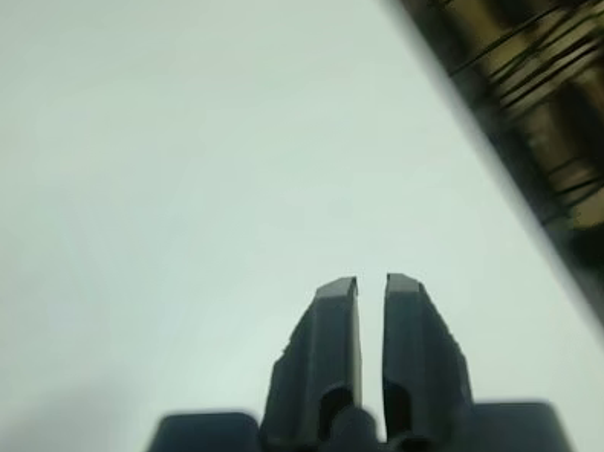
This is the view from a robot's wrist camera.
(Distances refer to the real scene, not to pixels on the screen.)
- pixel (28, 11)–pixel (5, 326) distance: 16 cm
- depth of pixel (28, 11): 25 cm
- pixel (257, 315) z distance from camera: 23 cm
